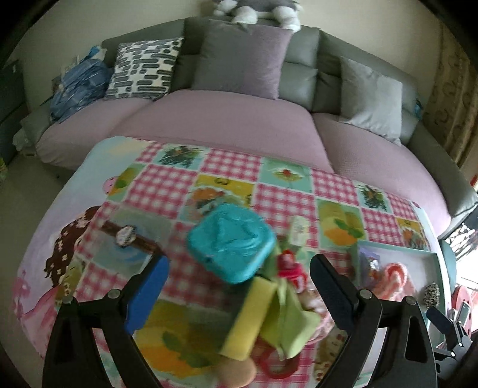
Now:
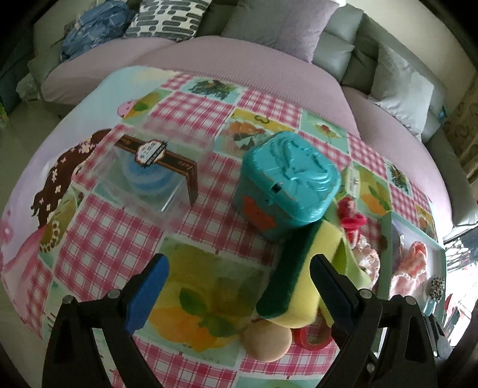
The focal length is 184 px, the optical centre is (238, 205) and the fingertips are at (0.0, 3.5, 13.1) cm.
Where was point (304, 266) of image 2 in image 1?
[240, 316]
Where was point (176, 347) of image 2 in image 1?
[163, 375]
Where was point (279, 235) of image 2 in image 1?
[230, 288]
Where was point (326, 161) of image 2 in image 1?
[259, 224]
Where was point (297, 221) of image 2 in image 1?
[230, 281]
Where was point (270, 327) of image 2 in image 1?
[231, 361]
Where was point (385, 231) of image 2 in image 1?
[353, 262]
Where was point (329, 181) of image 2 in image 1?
[257, 244]
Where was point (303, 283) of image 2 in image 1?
[239, 329]
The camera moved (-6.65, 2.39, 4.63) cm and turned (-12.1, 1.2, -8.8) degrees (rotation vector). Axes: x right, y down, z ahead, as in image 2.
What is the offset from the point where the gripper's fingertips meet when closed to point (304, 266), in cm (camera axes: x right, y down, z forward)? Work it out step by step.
In image 1: (240, 316)
Lens distortion: too large to triangulate
Depth by eye ≈ 12.8 cm
Right of the camera ≈ 5.0 cm
Down from the camera ≈ 4.6 cm
Offset = (right, down, depth) − fingertips = (5.0, 4.6, 12.8) − (0.0, 3.5, 13.1) = (5.0, 1.1, -0.3) cm
Between the fingers? no
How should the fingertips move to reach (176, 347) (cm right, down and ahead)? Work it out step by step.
In image 1: (163, 375)
Lens distortion: too large to triangulate
Depth by eye ≈ 13.4 cm
Right of the camera ≈ -6.1 cm
Down from the camera ≈ 14.0 cm
Offset = (right, down, depth) − fingertips = (-6.1, 14.0, 13.4) − (0.0, 3.5, 13.1) = (-6.1, 10.5, 0.3) cm
Between the fingers? no
